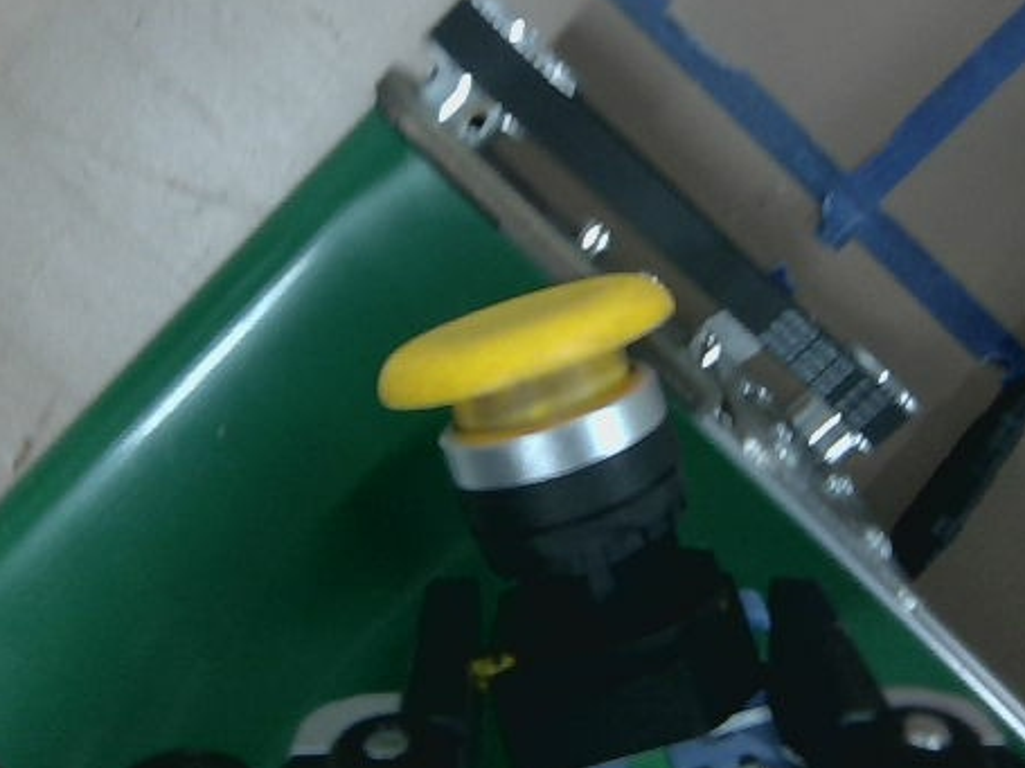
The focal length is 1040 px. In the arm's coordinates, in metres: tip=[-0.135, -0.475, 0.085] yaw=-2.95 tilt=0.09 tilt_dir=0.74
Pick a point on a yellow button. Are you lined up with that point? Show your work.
Yellow button: at (535, 374)
Going straight down, the gripper lands at: (620, 639)
Error right in the image ≈ -0.011 m
Error up in the image ≈ 0.046 m
Image right, in the arm's axes = (cos(yaw), sin(yaw)) = (cos(-2.95), sin(-2.95)) = (-0.982, -0.190)
Image up, in the arm's axes = (-sin(yaw), cos(yaw)) = (0.190, -0.982)
Move = error right · image right + error up · image up = -0.011 · (-0.982, -0.190) + 0.046 · (0.190, -0.982) = (0.020, -0.043) m
Goal = tip + move = (-0.135, -0.475) + (0.020, -0.043) = (-0.115, -0.518) m
Distance to move = √(0.020² + (-0.043)²) = 0.047 m
Lined up (within 0.02 m)? 0.047 ≥ 0.02, so no
